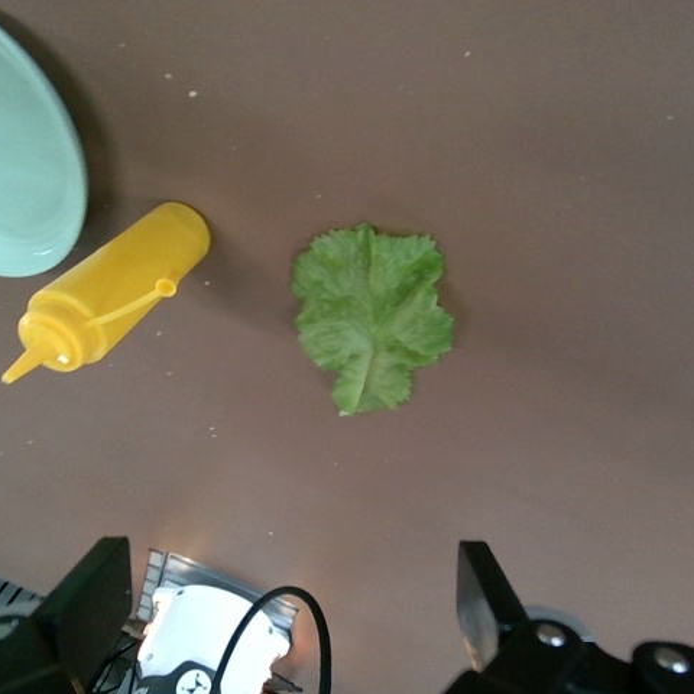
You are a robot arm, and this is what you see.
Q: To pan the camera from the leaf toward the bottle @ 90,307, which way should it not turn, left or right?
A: right
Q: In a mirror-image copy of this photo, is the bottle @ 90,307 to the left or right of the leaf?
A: right
